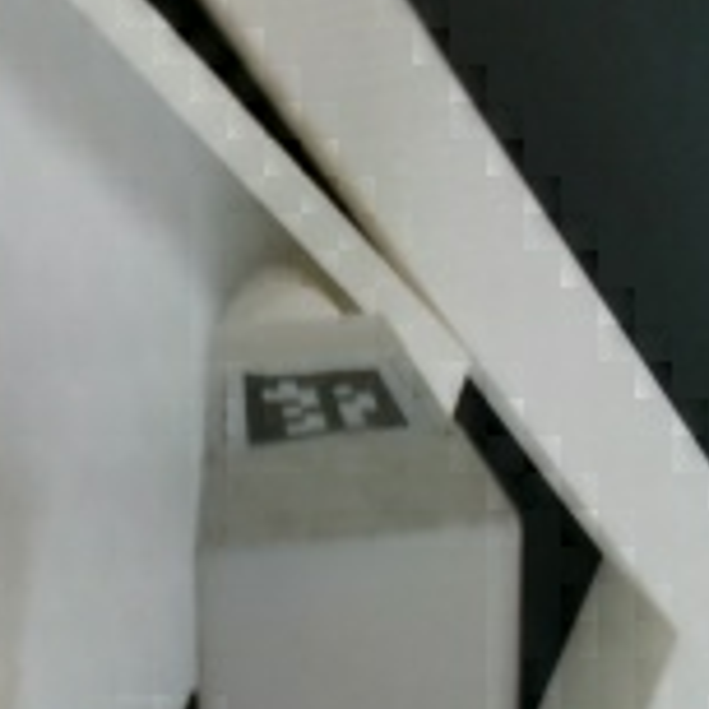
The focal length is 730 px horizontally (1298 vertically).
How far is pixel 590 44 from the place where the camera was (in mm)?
172

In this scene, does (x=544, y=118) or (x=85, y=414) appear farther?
(x=544, y=118)

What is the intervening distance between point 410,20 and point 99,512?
85mm

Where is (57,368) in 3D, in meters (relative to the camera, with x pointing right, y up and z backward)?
(-0.061, -0.002, -0.147)

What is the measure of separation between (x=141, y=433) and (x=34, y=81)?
0.045m

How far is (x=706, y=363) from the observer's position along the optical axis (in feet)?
0.615

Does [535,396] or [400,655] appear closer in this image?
[400,655]

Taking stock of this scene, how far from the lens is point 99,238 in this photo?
0.482 feet

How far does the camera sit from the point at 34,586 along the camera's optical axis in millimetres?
150

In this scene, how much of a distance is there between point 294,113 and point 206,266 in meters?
0.035

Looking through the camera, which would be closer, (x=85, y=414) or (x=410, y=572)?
(x=410, y=572)

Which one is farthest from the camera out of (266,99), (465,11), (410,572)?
(465,11)

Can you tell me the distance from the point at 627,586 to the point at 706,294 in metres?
0.047

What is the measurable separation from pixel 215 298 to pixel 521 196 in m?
0.063

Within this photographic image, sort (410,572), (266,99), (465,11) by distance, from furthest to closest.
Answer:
1. (465,11)
2. (266,99)
3. (410,572)

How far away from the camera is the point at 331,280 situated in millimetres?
136

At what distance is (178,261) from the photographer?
0.151 m

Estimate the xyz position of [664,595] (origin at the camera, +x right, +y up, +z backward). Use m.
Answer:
(0.063, -0.028, -0.154)

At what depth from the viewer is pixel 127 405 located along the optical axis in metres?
0.151

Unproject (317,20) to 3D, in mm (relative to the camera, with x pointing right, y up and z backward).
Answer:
(-6, 32, -127)

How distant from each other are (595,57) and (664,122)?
0.020m

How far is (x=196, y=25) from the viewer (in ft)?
0.483

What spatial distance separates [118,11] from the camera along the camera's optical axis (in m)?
0.120
